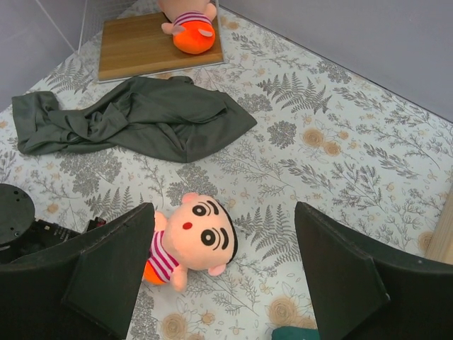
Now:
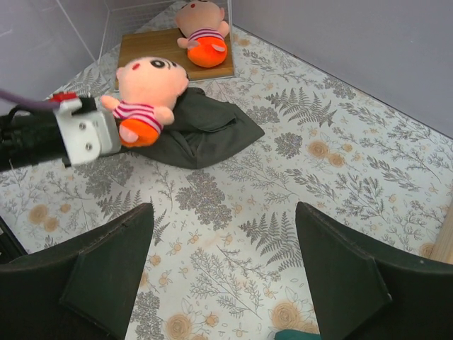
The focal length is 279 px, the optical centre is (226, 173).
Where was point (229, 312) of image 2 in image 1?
[225, 310]
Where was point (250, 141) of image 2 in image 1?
[242, 131]
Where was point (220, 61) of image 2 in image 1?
[208, 46]
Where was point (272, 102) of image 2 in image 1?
[264, 89]
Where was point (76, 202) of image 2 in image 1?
[63, 202]
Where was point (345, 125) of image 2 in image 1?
[340, 111]
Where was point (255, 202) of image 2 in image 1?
[248, 195]
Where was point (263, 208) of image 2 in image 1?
[257, 202]
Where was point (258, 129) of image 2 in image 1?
[250, 119]
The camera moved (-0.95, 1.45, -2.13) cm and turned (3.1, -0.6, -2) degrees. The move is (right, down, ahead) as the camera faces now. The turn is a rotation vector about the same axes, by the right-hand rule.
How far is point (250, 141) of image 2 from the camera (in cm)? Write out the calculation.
In image 1: (242, 131)
Lens distortion: small
With the camera's turn undone = (242, 131) rotated by (-3.1, 0.6, 2) degrees = (246, 147)
Disparity in y = 147 - 141 = 6 px, too small to triangulate
Depth ≈ 57.5 cm
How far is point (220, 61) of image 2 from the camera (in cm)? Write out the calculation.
In image 1: (208, 46)
Lens distortion: small
With the camera's turn undone = (208, 46) rotated by (-3.1, 0.6, 2) degrees = (215, 63)
Disparity in x = 215 - 220 = -5 px, too small to triangulate
Depth ≈ 63.8 cm
